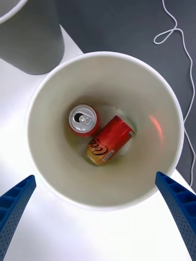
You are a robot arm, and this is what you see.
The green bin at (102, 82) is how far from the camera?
about 28 centimeters
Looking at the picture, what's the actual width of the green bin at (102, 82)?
about 20 centimeters
